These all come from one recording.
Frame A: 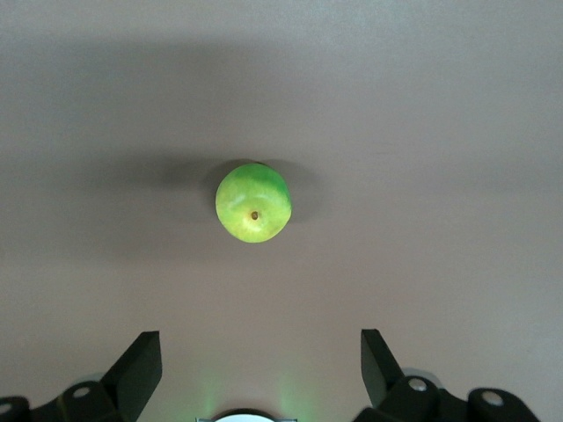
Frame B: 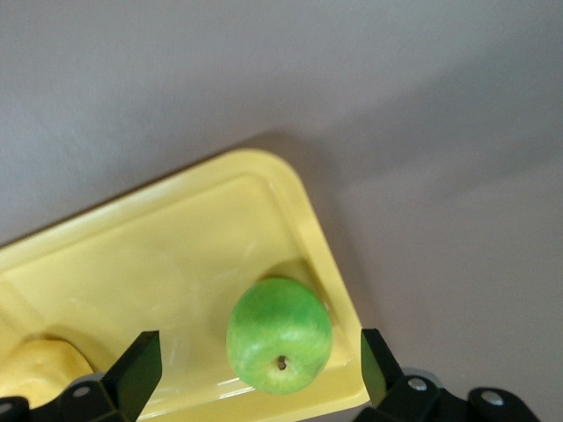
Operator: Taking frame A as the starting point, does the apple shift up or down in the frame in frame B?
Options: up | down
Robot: down
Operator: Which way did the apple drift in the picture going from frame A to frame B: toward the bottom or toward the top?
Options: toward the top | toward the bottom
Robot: toward the bottom
